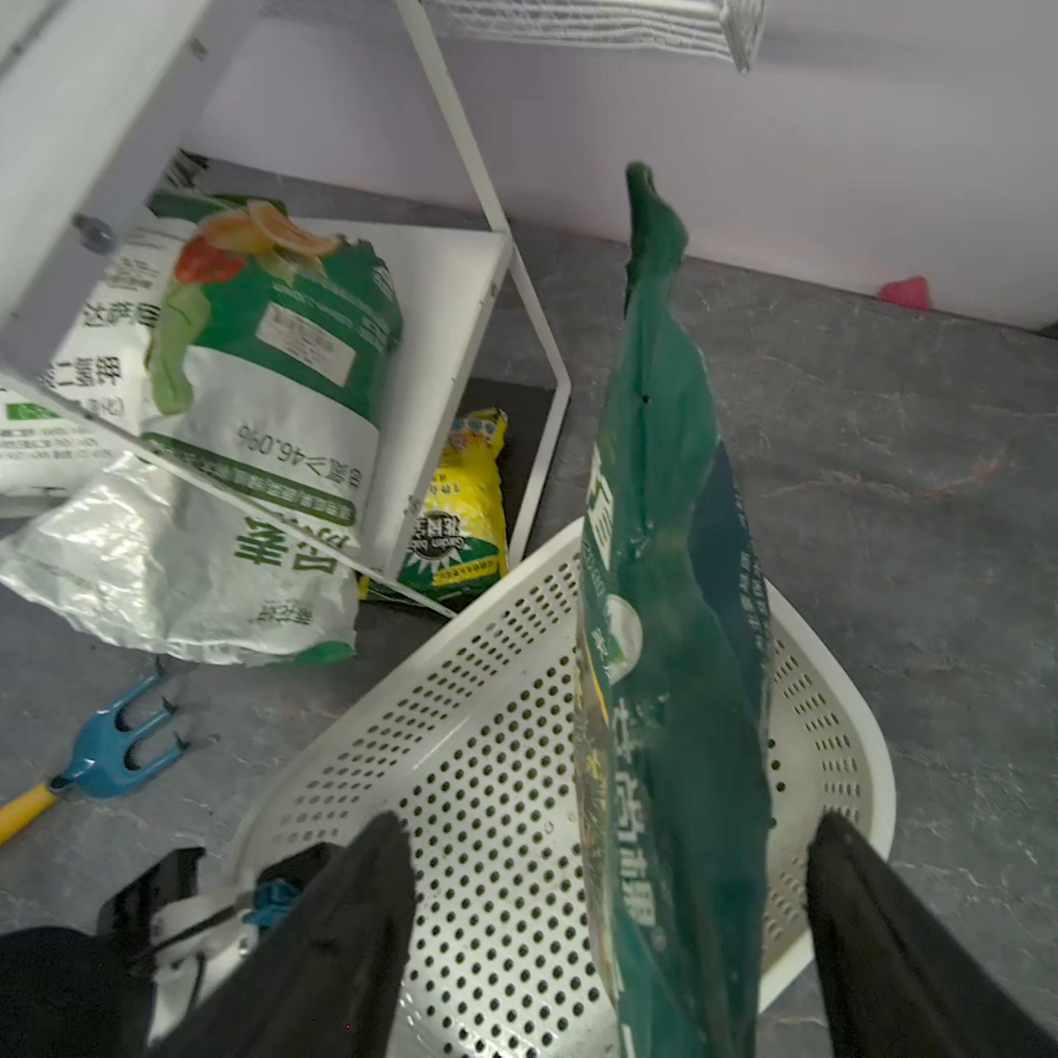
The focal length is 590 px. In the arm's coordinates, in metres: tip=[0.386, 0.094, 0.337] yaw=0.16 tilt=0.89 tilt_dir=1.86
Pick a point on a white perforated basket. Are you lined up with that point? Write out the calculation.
White perforated basket: pixel (483, 734)
Where the gripper would land if lowered vertically: (679, 810)
Offset right in the picture ≈ -0.137 m
Offset up in the picture ≈ 0.044 m
Picture right, in the arm's axes = (cos(yaw), sin(yaw)) = (cos(0.16), sin(0.16)) = (0.987, 0.159)
Picture up, in the arm's axes = (-sin(yaw), cos(yaw)) = (-0.159, 0.987)
Move = offset right × picture right + offset up × picture up = -0.137 × (0.987, 0.159) + 0.044 × (-0.159, 0.987) = (-0.142, 0.022) m
New position = tip + move = (0.386, 0.094) + (-0.142, 0.022) = (0.244, 0.116) m
Distance to move = √((-0.142)² + 0.022²) = 0.144 m
Lined up (within 0.02 m)? 0.144 ≥ 0.02, so no
